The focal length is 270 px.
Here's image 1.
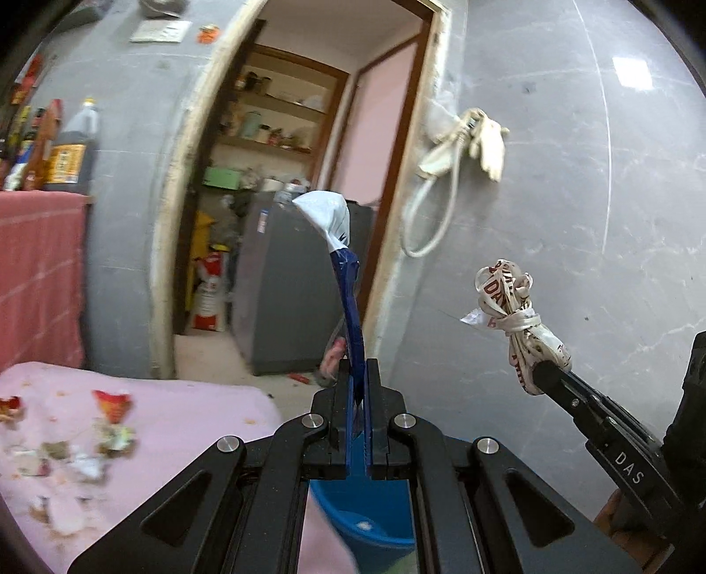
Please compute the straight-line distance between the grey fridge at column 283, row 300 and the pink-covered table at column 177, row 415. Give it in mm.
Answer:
912 millimeters
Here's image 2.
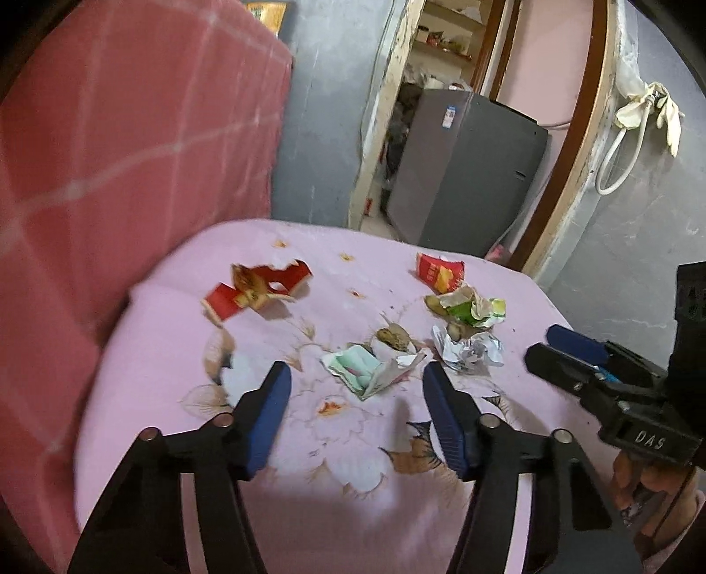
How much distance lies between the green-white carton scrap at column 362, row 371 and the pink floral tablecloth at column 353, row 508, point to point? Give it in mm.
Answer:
79 millimeters
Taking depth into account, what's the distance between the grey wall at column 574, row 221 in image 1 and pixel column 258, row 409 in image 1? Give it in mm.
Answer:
761 millimeters
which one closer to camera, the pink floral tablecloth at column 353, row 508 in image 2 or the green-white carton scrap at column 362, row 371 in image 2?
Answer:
The pink floral tablecloth
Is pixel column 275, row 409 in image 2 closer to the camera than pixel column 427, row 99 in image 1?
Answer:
Yes
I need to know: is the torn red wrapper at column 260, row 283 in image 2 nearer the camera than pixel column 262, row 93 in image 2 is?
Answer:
Yes
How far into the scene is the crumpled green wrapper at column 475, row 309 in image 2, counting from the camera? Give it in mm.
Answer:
195 millimeters
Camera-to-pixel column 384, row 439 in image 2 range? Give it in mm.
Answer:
124 millimeters
